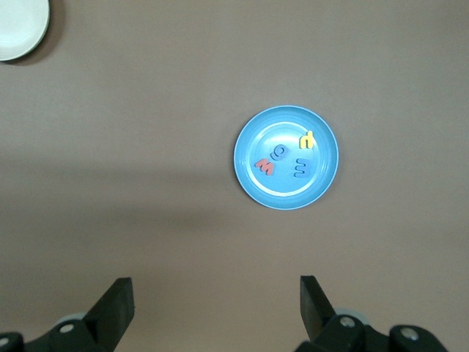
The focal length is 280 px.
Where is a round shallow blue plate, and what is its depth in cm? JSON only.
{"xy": [286, 148], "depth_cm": 55.1}
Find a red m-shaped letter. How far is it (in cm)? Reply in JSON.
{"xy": [266, 166], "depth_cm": 55.5}
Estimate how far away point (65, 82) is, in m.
0.547
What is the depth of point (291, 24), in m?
0.528
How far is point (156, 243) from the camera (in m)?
0.585
